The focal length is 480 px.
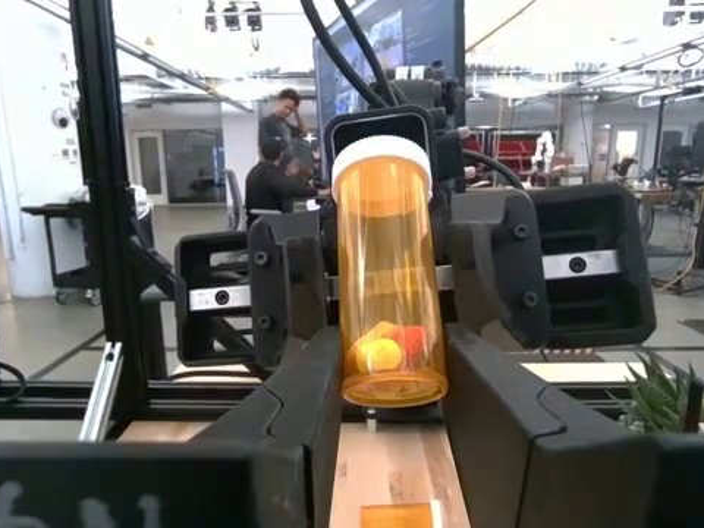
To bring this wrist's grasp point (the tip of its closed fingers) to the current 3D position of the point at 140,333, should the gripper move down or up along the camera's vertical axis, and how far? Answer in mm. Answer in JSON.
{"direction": "down", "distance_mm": 69}

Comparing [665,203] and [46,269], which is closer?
[46,269]

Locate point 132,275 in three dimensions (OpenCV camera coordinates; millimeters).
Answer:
(-269, 13, 575)

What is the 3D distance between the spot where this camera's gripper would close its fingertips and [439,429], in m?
0.529

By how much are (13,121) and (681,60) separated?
6.162 meters

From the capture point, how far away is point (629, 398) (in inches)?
25.31

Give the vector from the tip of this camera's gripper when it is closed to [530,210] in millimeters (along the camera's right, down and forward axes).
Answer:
(58, -39, 69)

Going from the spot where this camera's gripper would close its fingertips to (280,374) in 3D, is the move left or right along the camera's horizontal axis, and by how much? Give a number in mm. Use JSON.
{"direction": "left", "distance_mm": 20}

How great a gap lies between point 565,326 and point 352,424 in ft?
1.507

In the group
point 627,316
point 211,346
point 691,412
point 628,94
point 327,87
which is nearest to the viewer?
point 627,316

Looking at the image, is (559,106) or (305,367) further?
(559,106)

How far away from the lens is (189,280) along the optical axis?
0.205 metres

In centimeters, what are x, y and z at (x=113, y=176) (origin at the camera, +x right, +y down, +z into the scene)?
(-27.8, -10.2, 54.5)

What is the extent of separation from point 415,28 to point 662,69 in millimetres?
5380

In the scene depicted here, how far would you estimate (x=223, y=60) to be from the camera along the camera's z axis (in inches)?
188.18

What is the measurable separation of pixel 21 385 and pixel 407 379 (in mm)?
752

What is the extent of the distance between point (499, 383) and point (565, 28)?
5795 millimetres

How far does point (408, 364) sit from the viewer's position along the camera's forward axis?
0.096m

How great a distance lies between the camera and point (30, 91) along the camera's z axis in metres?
3.589

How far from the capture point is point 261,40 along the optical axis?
479.2 cm

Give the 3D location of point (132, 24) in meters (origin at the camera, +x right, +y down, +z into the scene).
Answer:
(-2.107, -2.304, 4.492)

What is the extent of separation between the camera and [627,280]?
0.603 feet

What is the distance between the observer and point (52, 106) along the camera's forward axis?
144.83 inches

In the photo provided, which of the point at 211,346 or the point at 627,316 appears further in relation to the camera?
the point at 211,346

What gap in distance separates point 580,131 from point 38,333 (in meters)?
5.369

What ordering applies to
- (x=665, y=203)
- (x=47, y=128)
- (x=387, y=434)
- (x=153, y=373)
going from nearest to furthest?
(x=387, y=434)
(x=153, y=373)
(x=47, y=128)
(x=665, y=203)

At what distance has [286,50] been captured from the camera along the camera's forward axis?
485.9 cm
